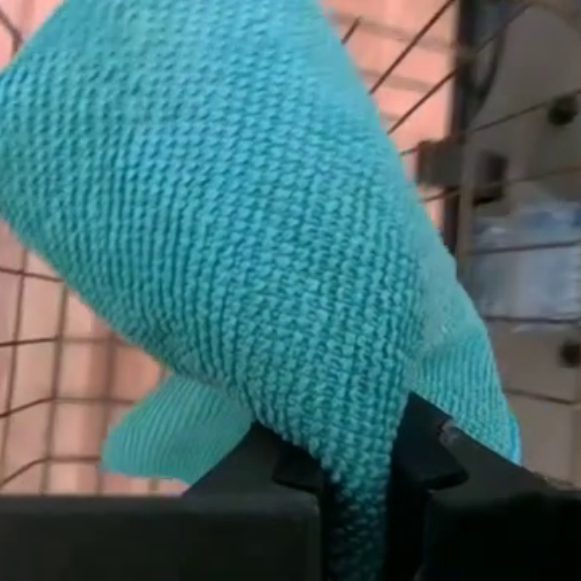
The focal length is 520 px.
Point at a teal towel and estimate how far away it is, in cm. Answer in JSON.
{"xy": [229, 242], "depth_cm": 7.5}
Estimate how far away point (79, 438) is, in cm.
25.3
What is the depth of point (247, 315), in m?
0.075
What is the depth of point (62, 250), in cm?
8.0
